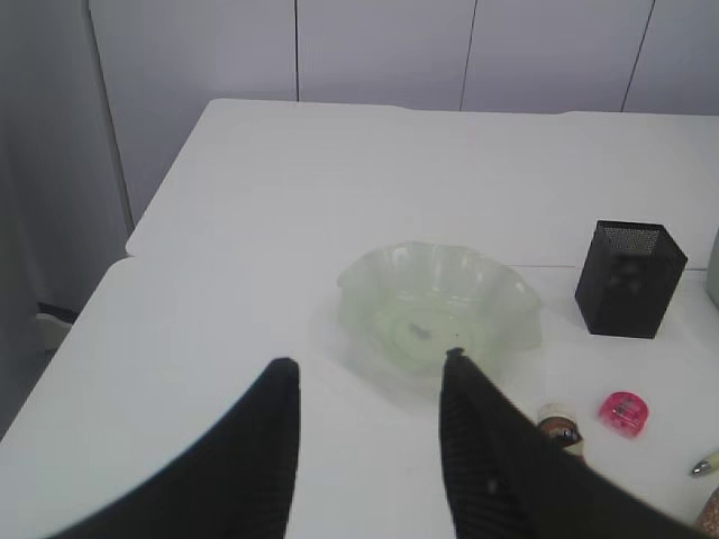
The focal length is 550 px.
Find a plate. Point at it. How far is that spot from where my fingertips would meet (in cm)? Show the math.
Where the fingertips would meet: pixel (369, 397), depth ~ 12.0 cm
Plate: pixel (371, 275), depth ~ 61.9 cm
Forward = object depth - fingertip depth = 61.9 - 12.0 = 49.9 cm
Right of the fingertips ~ 1.1 cm
Down from the fingertips ~ -0.5 cm
Total distance = sqrt(forward**2 + right**2 + down**2) = sqrt(49.9**2 + 1.1**2 + (-0.5)**2) = 49.9 cm
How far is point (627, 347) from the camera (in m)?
0.603
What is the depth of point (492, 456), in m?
0.082
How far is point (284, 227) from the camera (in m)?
0.770
